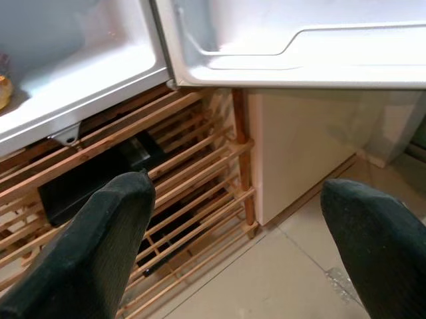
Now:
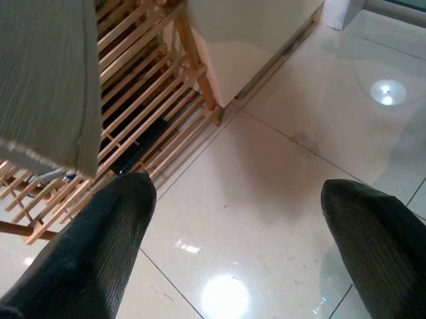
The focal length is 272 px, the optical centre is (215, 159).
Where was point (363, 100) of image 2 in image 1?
hidden
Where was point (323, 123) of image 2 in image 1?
hidden
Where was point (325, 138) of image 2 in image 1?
hidden
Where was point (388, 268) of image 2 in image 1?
on the gripper
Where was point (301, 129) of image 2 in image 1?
[336, 263]
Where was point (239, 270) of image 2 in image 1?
out of view
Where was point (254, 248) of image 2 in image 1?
out of view
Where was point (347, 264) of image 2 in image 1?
on the gripper
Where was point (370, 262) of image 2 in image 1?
on the gripper
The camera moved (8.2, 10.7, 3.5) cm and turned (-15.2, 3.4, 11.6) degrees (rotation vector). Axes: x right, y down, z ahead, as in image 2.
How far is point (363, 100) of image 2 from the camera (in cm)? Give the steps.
Match in image 1: hidden, so can't triangulate
Estimated depth ≈ 84.6 cm
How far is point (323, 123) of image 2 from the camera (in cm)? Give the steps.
Match in image 1: hidden, so can't triangulate
Estimated depth ≈ 84.1 cm
